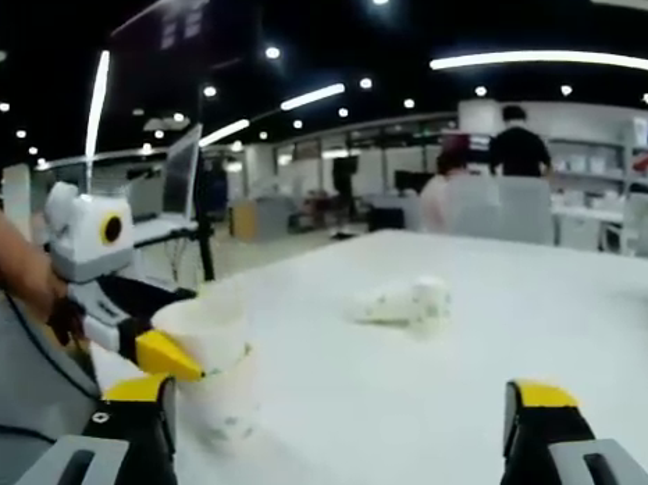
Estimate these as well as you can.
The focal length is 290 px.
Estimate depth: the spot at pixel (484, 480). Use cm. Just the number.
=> 14.7
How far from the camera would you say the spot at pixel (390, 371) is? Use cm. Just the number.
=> 32.1
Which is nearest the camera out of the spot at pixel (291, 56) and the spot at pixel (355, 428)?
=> spot at pixel (355, 428)
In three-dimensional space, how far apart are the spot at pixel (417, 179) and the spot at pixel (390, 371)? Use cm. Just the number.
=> 494.4
